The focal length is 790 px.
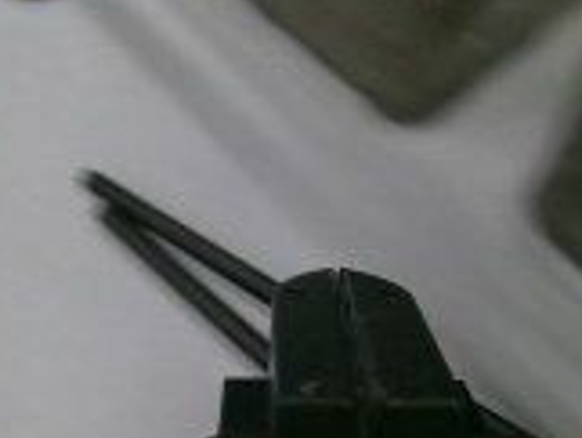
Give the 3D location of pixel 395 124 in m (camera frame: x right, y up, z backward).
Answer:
(0.022, 0.019, -0.168)

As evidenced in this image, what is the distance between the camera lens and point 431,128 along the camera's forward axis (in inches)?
6.60

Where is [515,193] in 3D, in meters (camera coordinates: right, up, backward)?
(0.044, 0.005, -0.159)

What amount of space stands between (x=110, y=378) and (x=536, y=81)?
10.8cm

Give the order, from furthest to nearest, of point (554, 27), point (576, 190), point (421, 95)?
point (554, 27) > point (421, 95) > point (576, 190)

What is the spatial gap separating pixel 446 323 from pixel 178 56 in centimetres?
8.5

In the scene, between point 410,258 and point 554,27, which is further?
point 554,27

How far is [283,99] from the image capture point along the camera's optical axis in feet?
0.565

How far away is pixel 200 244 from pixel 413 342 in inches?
3.14

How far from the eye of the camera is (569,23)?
0.180 m

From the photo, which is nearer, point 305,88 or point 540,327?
point 540,327

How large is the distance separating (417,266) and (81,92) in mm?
83

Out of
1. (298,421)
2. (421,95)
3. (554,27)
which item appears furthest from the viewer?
(554,27)

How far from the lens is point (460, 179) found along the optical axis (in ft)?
0.529

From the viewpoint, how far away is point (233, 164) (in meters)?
0.164

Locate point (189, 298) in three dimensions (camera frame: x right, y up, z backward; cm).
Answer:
(-1.9, -1.5, -14.8)

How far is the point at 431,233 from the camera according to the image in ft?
0.509

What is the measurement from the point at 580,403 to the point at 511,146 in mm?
55

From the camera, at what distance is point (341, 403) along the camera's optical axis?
0.230 feet

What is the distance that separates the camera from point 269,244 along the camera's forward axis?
15.5cm

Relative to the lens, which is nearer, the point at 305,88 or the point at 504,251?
the point at 504,251

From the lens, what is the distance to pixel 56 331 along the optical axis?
0.146 meters

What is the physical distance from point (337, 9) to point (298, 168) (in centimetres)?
3.2
